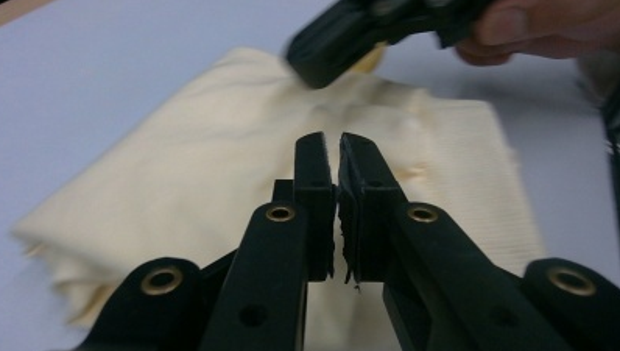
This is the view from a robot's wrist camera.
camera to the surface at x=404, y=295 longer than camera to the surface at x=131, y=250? no
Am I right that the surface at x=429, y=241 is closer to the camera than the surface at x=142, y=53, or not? yes
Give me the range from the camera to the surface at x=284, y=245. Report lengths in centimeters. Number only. 6.5
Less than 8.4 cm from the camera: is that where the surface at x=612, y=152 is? no
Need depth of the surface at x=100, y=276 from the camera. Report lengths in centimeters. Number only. 13.6
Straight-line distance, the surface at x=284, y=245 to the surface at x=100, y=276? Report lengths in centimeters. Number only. 11.0
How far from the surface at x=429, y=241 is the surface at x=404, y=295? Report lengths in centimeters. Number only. 1.8
